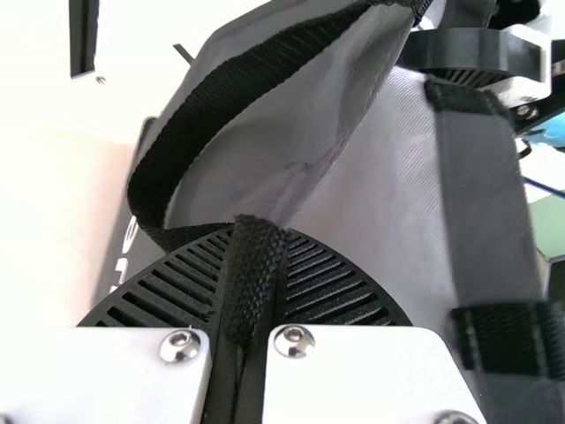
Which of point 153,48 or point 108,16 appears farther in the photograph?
point 153,48

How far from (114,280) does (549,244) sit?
2847 millimetres

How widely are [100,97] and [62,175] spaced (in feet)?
0.468

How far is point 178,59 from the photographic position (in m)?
0.621

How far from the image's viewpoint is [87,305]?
40.2 centimetres

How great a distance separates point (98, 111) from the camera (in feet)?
1.659

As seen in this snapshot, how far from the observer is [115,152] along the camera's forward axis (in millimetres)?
493

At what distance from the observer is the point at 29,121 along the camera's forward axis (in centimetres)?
45.4

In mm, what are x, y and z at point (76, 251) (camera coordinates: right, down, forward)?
(-253, 55, 418)

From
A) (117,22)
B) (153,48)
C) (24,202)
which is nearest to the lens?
(24,202)

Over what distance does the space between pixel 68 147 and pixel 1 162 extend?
0.075 m

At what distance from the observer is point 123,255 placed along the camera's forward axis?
17.36 inches

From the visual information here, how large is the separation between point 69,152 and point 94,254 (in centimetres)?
14.8

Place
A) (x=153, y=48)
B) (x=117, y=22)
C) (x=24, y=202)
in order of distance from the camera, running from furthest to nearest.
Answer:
1. (x=153, y=48)
2. (x=117, y=22)
3. (x=24, y=202)

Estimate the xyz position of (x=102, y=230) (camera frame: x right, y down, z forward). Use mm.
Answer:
(-233, 30, 443)

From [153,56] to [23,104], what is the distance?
0.729 ft

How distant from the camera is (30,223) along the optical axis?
0.407 meters

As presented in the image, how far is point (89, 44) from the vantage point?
481 millimetres

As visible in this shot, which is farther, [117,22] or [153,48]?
[153,48]

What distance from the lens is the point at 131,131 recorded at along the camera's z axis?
520 mm

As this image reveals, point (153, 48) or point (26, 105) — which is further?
point (153, 48)

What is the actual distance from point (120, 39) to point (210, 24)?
207 mm

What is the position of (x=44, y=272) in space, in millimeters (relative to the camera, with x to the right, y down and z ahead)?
(-275, 76, 394)
